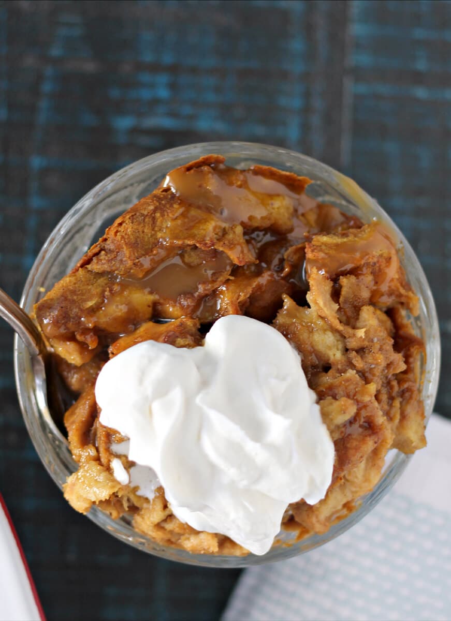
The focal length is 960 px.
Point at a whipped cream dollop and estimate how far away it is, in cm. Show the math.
Position in the image: (222, 428)
Opposite edges: (125, 350), (314, 503)
Apparent size = √((314 − 125)² + (503 − 350)²) = 243 px
True size ≈ 5.6 cm
Distance = focal length × true size ÷ apparent size = 960 × 5.6 ÷ 243 = 22.1 cm
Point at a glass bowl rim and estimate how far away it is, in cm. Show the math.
Position in the image: (250, 153)
Opposite edges: (185, 147), (294, 553)
Apparent size = √((294 − 185)² + (553 − 147)²) = 420 px
True size ≈ 11.9 cm
Distance = focal length × true size ÷ apparent size = 960 × 11.9 ÷ 420 = 27.2 cm
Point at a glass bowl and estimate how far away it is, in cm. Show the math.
Position in the image: (95, 226)
Opposite edges: (61, 487), (322, 164)
Apparent size = √((322 − 61)² + (487 − 164)²) = 415 px
True size ≈ 11.7 cm
Distance = focal length × true size ÷ apparent size = 960 × 11.7 ÷ 415 = 27.1 cm
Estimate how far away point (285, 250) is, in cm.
24.4
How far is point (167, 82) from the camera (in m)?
0.304
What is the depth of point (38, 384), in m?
0.264
